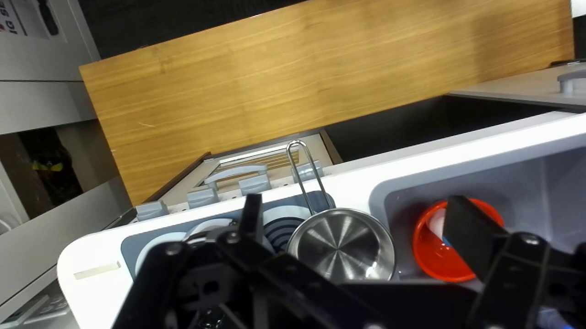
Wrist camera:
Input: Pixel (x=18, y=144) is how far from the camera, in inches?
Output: about 36.2 inches
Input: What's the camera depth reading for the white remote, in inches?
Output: not visible
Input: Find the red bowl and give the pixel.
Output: (x=439, y=256)
